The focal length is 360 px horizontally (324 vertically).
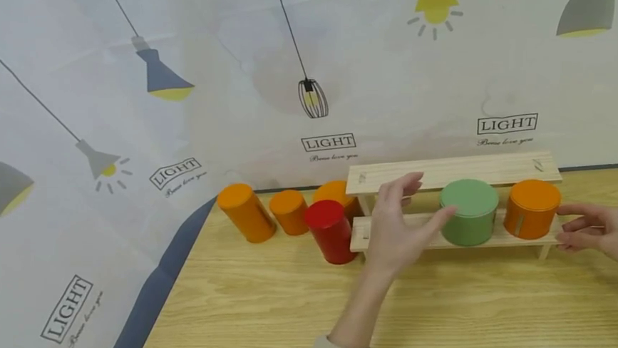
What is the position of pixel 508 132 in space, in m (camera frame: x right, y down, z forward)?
(0.321, -0.075, 0.545)

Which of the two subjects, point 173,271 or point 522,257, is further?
point 173,271

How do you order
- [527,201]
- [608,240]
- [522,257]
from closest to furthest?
[608,240], [527,201], [522,257]

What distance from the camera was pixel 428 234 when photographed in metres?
0.38

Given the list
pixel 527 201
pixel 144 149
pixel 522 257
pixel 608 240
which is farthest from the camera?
pixel 144 149

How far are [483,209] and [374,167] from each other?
0.19 meters

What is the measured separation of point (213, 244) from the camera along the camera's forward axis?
67.5cm

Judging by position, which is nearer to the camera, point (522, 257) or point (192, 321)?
point (522, 257)

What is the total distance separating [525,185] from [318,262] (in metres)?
0.34

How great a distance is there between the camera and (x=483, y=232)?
0.44 metres

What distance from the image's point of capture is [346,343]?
0.36 meters

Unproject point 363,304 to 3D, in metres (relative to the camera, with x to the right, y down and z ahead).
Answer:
(0.056, 0.154, 0.365)

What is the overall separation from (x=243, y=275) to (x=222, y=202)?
137 millimetres

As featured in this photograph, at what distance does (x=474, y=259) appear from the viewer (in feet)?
1.60

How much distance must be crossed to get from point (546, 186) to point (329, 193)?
12.14 inches

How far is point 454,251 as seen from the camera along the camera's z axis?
19.97 inches

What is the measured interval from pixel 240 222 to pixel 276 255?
8.7 cm

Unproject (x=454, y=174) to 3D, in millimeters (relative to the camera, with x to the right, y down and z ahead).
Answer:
(210, 1, 494)

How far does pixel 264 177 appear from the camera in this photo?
0.71 metres

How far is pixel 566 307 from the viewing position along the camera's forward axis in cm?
39.8

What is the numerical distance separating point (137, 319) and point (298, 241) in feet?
0.91

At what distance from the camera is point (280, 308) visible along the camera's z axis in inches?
20.73

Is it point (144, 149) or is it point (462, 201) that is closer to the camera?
point (462, 201)
